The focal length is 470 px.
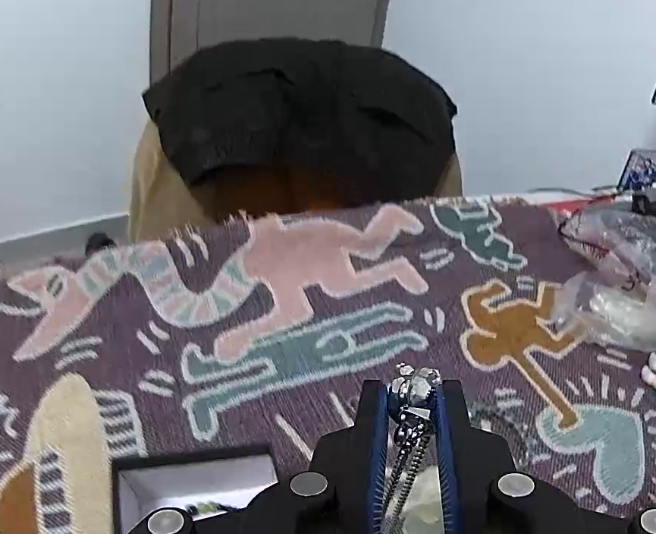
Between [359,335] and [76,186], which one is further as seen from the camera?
[76,186]

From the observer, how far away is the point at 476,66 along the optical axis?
49.45 inches

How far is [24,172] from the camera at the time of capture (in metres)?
1.41

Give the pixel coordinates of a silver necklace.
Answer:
(414, 414)

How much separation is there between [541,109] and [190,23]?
115.0cm

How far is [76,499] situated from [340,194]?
537mm

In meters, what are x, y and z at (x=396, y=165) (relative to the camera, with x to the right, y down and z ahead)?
(0.099, -0.150, 0.675)

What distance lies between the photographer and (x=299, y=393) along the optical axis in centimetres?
36.8

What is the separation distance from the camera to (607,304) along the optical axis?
0.44 meters

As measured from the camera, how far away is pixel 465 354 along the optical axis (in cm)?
41.2

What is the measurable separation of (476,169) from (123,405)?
125.4 centimetres

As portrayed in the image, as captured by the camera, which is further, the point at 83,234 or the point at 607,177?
the point at 83,234

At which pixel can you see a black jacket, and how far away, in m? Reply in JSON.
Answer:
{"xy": [299, 118], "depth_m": 0.663}

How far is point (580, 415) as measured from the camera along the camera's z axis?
1.170 feet

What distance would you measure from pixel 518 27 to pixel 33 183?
1673mm

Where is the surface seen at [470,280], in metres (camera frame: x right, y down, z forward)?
(0.157, 0.015, 0.501)

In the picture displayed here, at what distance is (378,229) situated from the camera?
20.68 inches

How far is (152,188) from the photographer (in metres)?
0.61

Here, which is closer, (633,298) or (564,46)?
(633,298)
